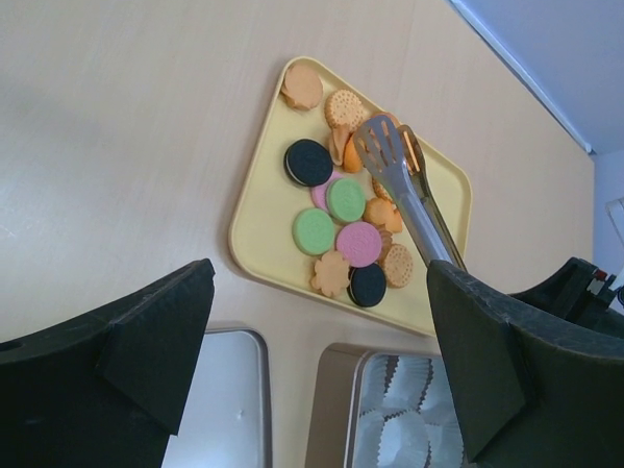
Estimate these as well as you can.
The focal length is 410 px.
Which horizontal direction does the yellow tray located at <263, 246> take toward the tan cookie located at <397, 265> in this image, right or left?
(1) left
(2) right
2
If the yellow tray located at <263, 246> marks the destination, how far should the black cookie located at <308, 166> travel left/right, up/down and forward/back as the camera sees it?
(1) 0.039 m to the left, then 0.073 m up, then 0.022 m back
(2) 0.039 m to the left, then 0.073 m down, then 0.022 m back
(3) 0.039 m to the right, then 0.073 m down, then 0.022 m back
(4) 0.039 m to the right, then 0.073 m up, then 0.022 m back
2
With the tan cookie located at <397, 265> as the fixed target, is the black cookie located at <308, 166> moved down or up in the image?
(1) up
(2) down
2
